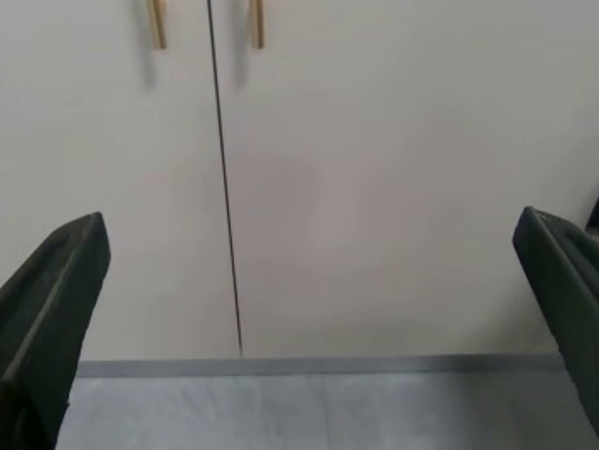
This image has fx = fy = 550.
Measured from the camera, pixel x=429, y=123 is 56.2 centimetres away.
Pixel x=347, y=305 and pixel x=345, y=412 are 22.3 centimetres apart.
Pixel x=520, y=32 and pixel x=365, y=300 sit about 37.0 centimetres from each other.
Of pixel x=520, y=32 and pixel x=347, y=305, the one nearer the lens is pixel x=520, y=32.
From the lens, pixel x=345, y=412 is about 85.7 centimetres away.
